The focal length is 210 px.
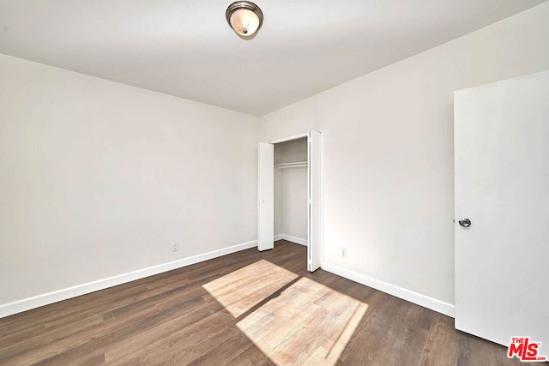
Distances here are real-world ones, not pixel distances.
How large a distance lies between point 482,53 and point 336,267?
8.80 ft

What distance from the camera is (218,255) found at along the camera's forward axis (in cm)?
356

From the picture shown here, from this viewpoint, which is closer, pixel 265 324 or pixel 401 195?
pixel 265 324

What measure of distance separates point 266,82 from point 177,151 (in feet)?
5.44

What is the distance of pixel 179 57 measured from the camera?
7.06ft

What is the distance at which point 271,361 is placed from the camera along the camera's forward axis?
149cm

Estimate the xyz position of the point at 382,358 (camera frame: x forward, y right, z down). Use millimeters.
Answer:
(1499, 777, 1270)

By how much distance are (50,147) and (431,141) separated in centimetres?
403

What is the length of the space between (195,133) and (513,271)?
151 inches

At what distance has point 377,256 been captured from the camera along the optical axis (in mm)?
2451

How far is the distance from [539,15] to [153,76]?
361 centimetres

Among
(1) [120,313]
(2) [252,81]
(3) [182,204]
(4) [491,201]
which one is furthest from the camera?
(3) [182,204]

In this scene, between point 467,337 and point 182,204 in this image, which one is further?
point 182,204

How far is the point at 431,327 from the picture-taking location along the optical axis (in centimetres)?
179

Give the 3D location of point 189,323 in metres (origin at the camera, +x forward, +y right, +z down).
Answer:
(1.91, -0.78, 1.29)

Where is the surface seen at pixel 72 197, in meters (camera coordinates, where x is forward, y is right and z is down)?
(2.39, -2.33, 0.17)

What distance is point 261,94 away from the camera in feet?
10.2

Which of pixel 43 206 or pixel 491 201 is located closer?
pixel 491 201

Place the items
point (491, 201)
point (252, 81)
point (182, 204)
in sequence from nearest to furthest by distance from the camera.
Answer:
point (491, 201) → point (252, 81) → point (182, 204)

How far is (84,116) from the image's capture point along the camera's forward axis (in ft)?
8.08

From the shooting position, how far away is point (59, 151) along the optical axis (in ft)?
7.64

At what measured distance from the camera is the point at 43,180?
224 centimetres

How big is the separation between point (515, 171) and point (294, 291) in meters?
2.24
